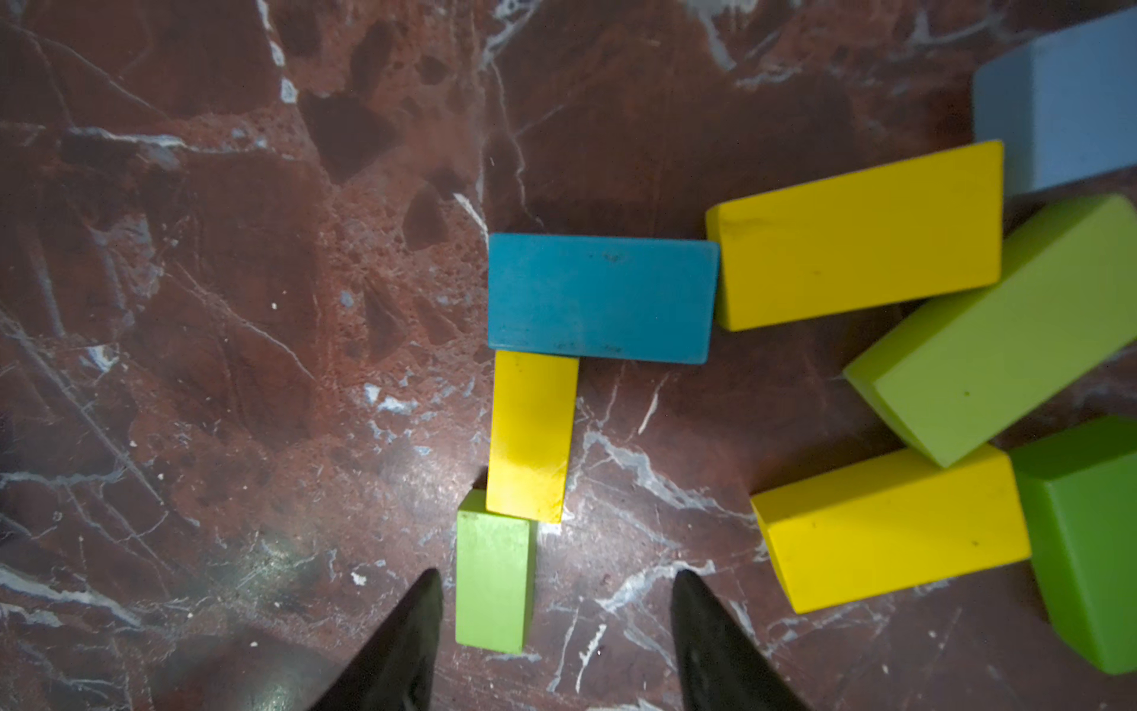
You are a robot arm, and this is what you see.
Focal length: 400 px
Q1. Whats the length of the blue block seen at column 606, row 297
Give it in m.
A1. 0.060

